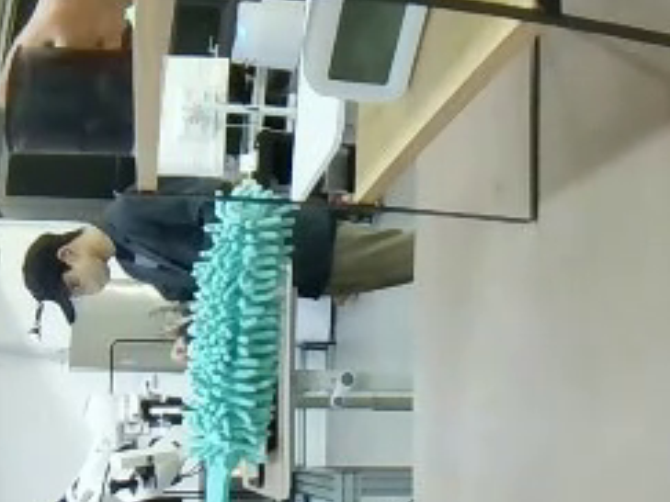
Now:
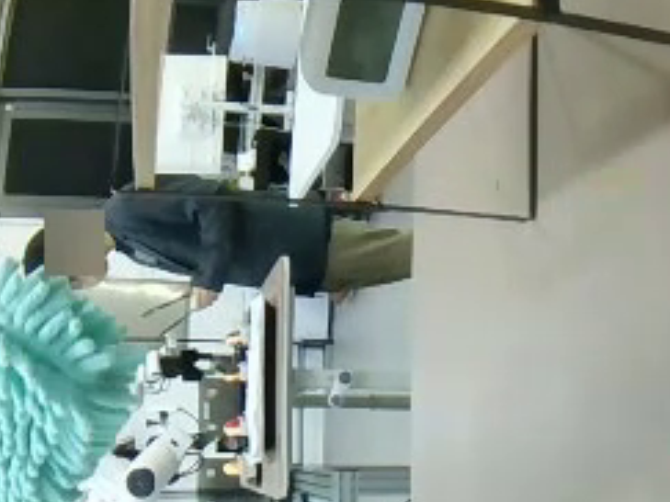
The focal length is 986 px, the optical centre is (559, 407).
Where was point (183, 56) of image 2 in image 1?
[185, 58]
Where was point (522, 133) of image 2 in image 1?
[523, 135]
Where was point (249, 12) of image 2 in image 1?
[251, 14]
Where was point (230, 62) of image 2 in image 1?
[232, 63]
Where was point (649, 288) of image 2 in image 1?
[650, 290]
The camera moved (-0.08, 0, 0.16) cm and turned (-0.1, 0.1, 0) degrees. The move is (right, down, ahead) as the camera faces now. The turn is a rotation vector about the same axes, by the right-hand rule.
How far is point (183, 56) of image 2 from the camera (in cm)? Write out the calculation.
Match in image 1: (185, 58)
Lens distortion: too large to triangulate
Depth by eye ≈ 491.3 cm
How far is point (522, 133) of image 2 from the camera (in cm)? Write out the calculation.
Match in image 1: (523, 135)
Lens distortion: too large to triangulate
Depth by eye ≈ 88.6 cm
